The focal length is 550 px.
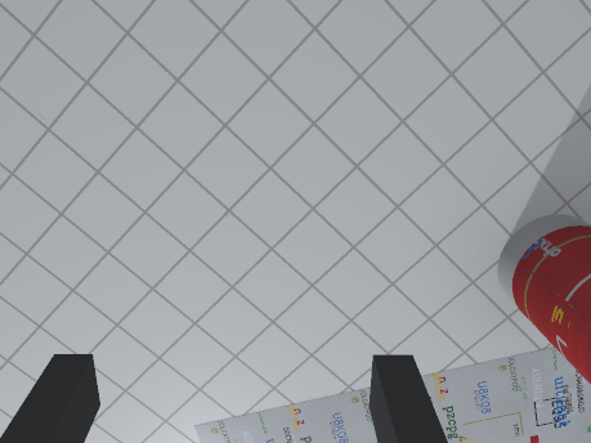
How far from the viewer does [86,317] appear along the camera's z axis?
0.768 ft

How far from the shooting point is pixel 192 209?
222 mm

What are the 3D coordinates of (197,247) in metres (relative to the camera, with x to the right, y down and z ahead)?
(-0.041, 0.011, 0.227)

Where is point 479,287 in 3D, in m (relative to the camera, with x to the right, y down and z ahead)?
(0.079, 0.029, 0.240)

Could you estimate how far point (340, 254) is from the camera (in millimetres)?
232

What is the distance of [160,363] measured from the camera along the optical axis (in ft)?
0.80

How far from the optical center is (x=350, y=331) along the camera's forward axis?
24.3 cm

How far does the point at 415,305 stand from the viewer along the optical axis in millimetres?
241

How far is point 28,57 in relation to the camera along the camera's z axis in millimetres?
200

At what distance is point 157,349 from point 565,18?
210 mm

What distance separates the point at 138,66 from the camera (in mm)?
203

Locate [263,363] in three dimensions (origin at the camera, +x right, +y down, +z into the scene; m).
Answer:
(-0.015, 0.065, 0.246)

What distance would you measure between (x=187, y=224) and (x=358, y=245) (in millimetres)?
72

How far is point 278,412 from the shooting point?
0.25 meters

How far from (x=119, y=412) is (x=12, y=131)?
5.31 inches
